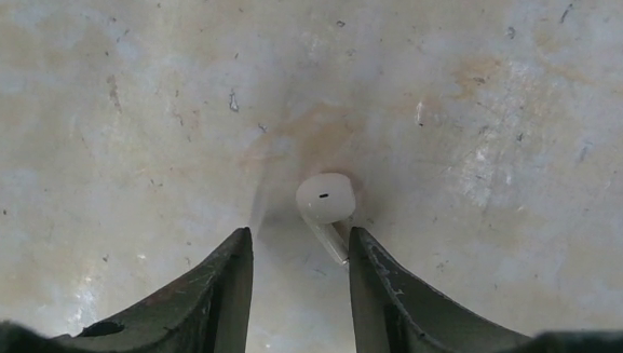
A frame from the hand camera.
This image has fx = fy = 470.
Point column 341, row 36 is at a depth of 5.3 in.
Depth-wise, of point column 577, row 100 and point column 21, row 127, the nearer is point column 577, row 100.
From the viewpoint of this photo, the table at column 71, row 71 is 5.8 in away.
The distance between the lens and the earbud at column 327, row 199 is 5.9 in.
